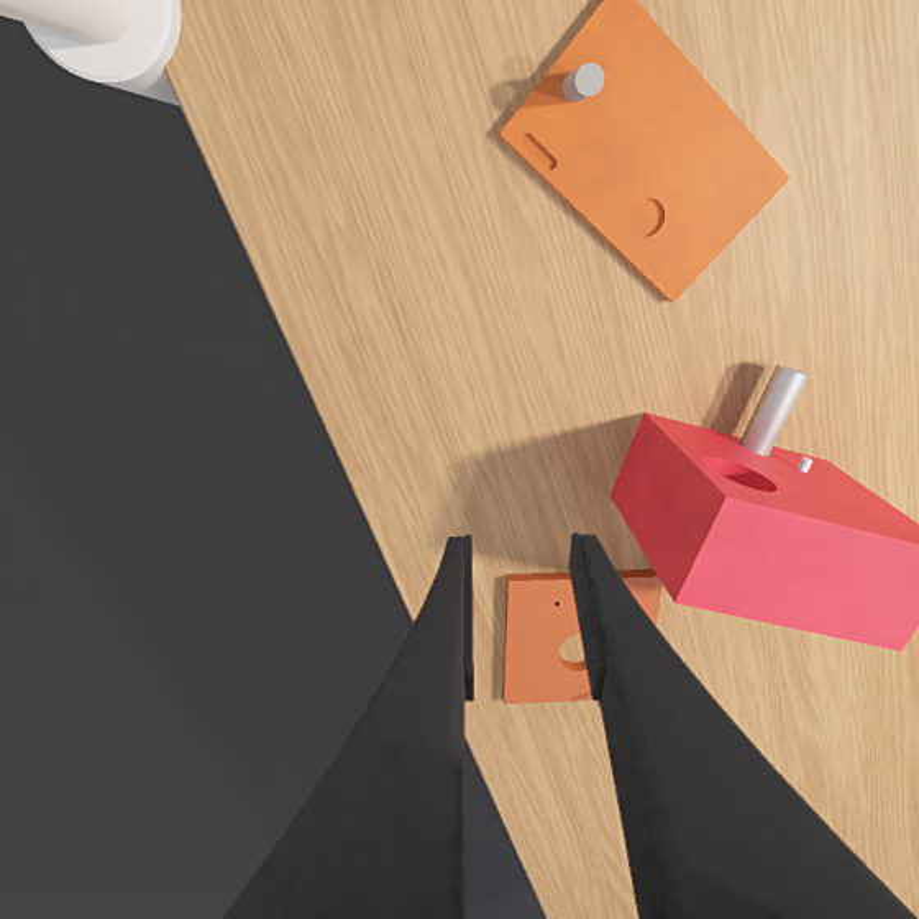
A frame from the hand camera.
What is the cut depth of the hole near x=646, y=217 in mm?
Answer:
About 4 mm.
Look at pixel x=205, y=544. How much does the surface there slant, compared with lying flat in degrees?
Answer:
About 0 deg.
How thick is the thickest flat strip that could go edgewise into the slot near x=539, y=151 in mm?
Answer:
About 8 mm.
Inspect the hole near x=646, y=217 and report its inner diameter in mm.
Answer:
About 26 mm.
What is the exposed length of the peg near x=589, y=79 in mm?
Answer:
About 38 mm.
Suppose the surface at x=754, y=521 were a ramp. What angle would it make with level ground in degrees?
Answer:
About 0 deg.
